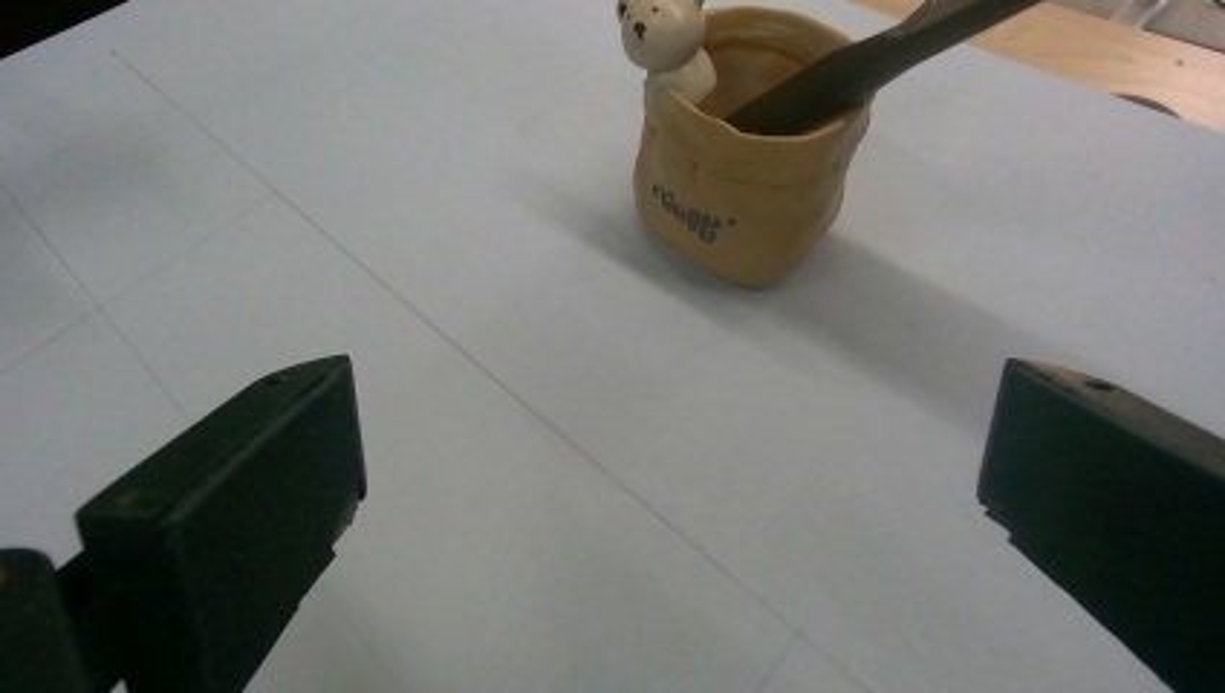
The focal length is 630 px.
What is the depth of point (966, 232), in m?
0.264
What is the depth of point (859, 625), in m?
0.189
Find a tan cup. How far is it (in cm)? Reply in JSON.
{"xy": [738, 194], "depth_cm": 21.3}
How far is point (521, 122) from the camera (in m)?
0.324
